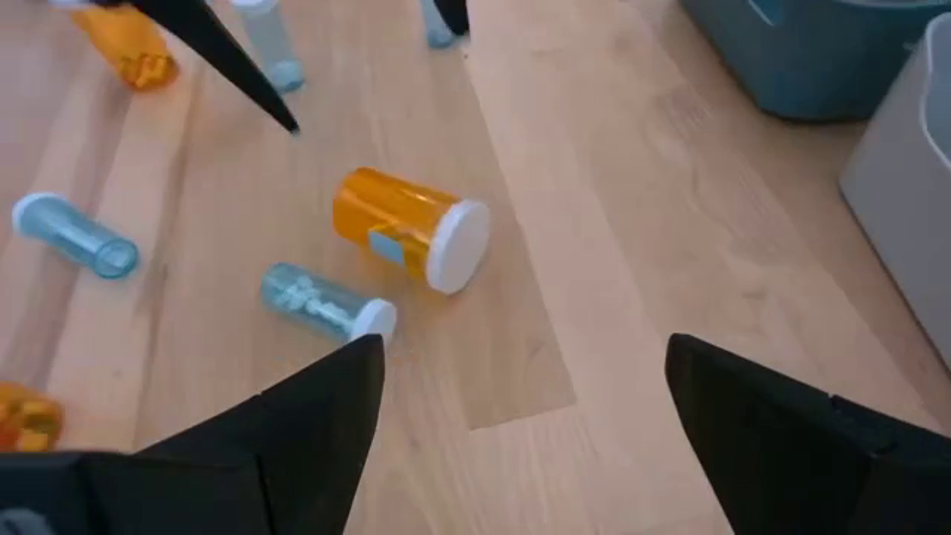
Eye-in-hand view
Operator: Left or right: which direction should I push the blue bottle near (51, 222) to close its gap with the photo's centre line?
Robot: right
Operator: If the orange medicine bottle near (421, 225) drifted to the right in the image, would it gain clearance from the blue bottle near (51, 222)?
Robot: yes
